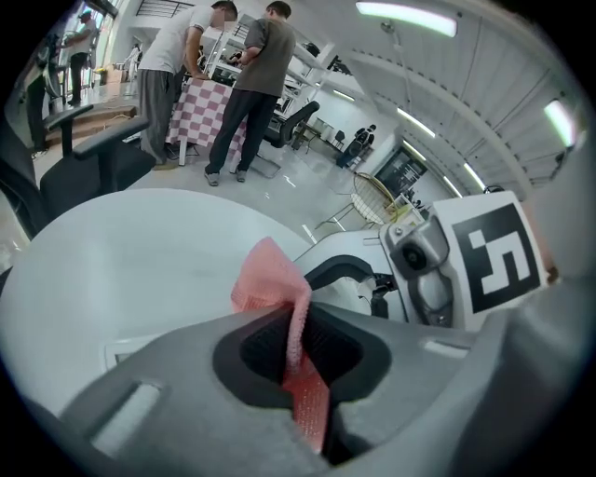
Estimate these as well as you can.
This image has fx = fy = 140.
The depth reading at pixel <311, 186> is 215.5 centimetres.
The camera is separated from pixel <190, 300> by 10.6 centimetres.
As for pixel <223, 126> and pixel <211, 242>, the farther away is pixel <223, 126>.
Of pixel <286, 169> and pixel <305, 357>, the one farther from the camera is pixel <286, 169>.
